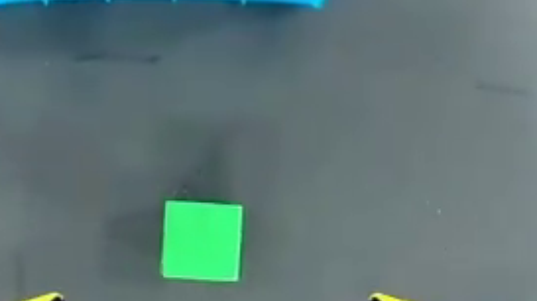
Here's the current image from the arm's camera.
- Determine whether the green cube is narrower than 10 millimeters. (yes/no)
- No.
